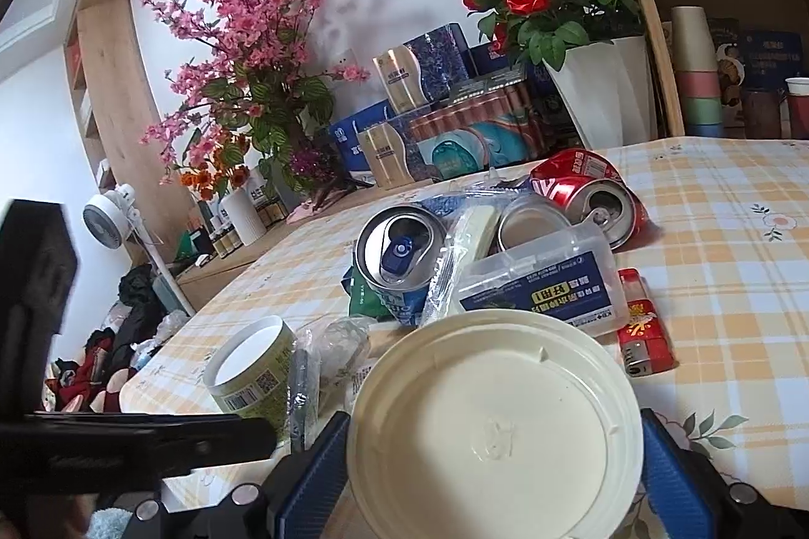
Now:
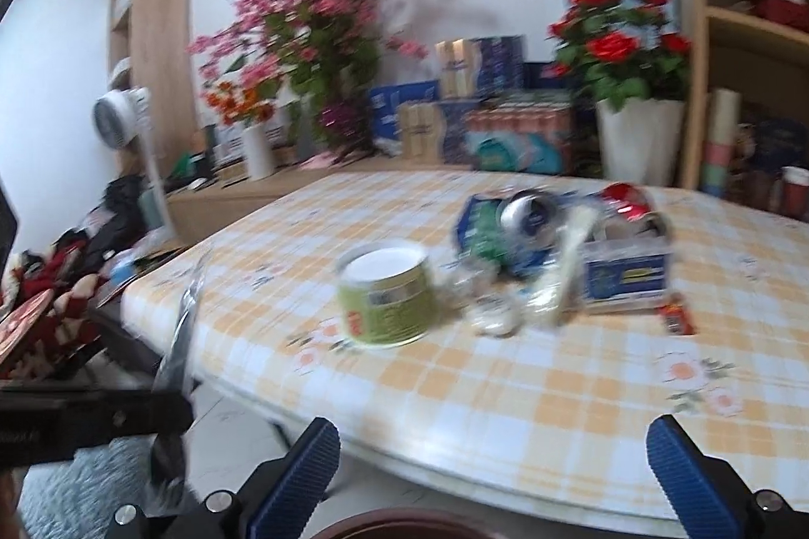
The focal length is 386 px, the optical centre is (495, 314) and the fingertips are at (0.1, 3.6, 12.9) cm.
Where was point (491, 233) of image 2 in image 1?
[364, 280]
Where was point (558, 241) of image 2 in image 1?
[439, 269]
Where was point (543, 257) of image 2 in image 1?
[423, 299]
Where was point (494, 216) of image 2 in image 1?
[359, 257]
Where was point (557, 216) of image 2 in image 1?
[441, 233]
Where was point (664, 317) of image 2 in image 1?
[621, 349]
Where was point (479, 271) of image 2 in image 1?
[331, 343]
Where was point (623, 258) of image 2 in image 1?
[521, 276]
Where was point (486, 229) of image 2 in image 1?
[360, 275]
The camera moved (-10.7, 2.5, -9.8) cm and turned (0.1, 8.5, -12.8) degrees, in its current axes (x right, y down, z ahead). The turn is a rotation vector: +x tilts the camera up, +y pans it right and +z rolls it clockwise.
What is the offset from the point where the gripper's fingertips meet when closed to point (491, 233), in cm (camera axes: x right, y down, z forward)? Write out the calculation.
Same point in image 1: (364, 280)
Lens distortion: small
Corrected for the turn = (364, 280) rotated by (-0.1, -8.5, 12.8) degrees = (309, 242)
Shift in x = 309 - 491 = -182 px
Pixels from centre = 309 - 495 = -186 px
Depth = (focal length * move right - pixels from centre * move ahead) / shift = (386 * (-10.7) - (-186) * (-9.8)) / (-182) = (-4130.2 - 1822.8) / (-182) = -5953 / (-182) = 32.7 cm
Right of the camera: about -0.4 cm
Down from the camera: about -7.0 cm
Offset = (right, down, depth) - fingertips = (-0.4, -7.0, 32.7) - (0.1, 3.6, 12.9) = (-0.5, -10.6, 19.8) cm
Would closing now pinch that exact spot? no
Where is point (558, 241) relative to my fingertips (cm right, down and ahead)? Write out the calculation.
Same point in image 1: (439, 269)
Lens distortion: small
Corrected for the turn = (439, 269) rotated by (-0.1, -8.5, 12.8) degrees = (391, 250)
Shift in x = 391 - 558 = -167 px
Pixels from centre = 391 - 495 = -104 px
Depth = (focal length * move right - pixels from centre * move ahead) / shift = (386 * (-10.7) - (-104) * (-9.8)) / (-167) = (-4130.2 - 1019.2) / (-167) = -5149.4 / (-167) = 30.8 cm
Right of the camera: about 5.2 cm
Down from the camera: about -6.0 cm
Offset = (right, down, depth) - fingertips = (5.2, -6.0, 30.8) - (0.1, 3.6, 12.9) = (5.1, -9.6, 17.9) cm
Would closing now pinch that exact spot? no
